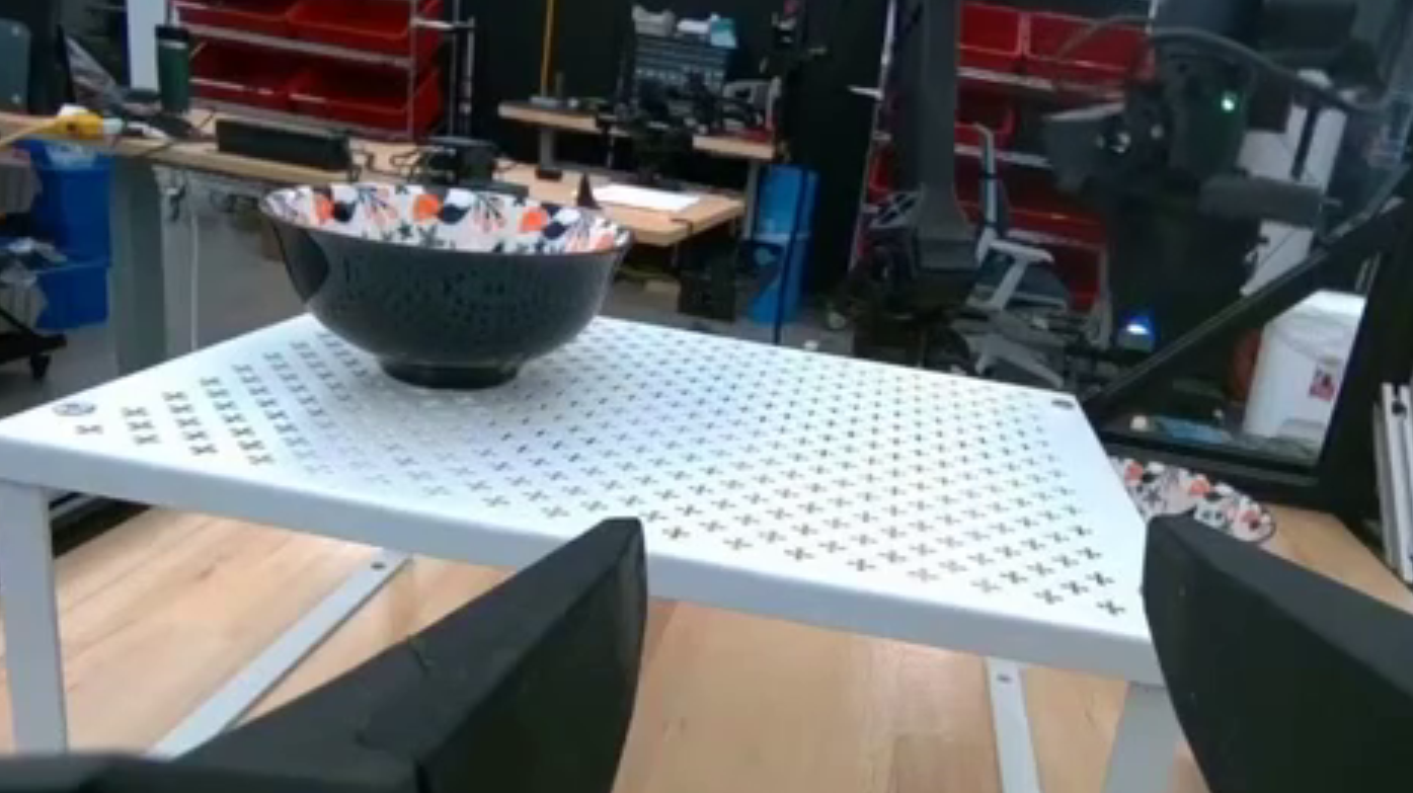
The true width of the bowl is 10 cm.
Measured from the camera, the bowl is 29 cm away.
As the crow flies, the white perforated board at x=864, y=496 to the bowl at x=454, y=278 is 14 cm.
